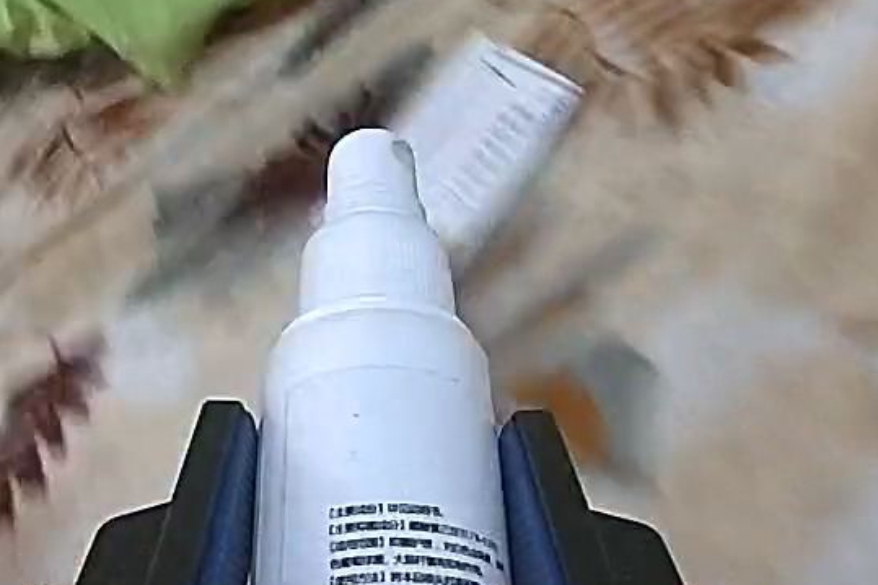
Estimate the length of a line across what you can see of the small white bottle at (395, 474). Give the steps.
Real size ≈ 2.6 cm
Edge pixels: (259, 474), (497, 474)
Size in the image = 497 − 259 = 238 px
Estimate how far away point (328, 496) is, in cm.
10.2
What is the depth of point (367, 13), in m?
0.572
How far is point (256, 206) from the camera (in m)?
0.467
